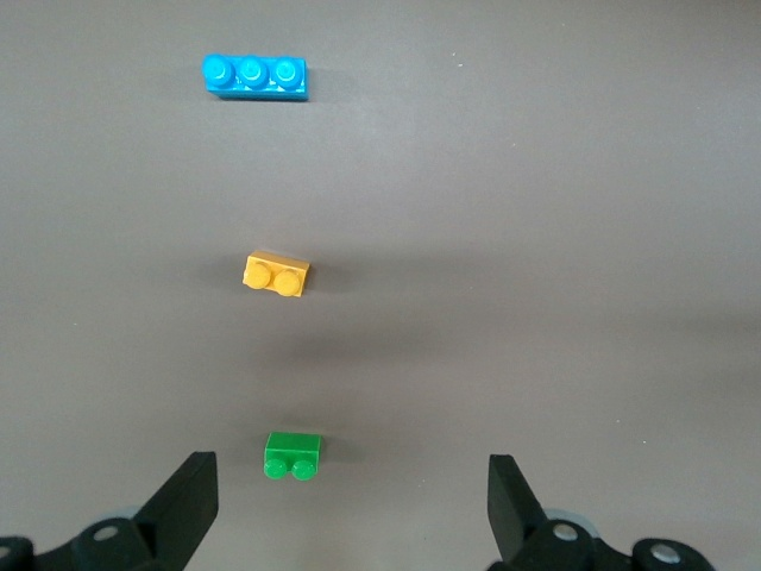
Input: How much further along its pointing direction must the tool tip go to reach the level of the green two-stud brick at (291, 452)? (Unit: centimetres) Format: JSON
Output: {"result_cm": 36.1}
Input: need to line the fingers up with the blue three-stud brick at (233, 76), which way, left or right? Format: JSON
Output: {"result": "left"}
Input: Robot, how far forward along the approach axis is the blue three-stud brick at (233, 76) from your fingertips? (Unit: centimetres) Format: JSON
Output: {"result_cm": 29.6}
Input: in the cam frame, jaws up or down toward the yellow block
Format: JSON
Output: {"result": "up"}
Input: Please say if the yellow block is on the left or right of the tool. Format: JSON
Output: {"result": "left"}
Input: L/R offset to the green two-stud brick at (291, 452) from the tips? (Unit: centimetres) Format: JSON Use signs: + is right.
Output: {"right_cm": -9.8}
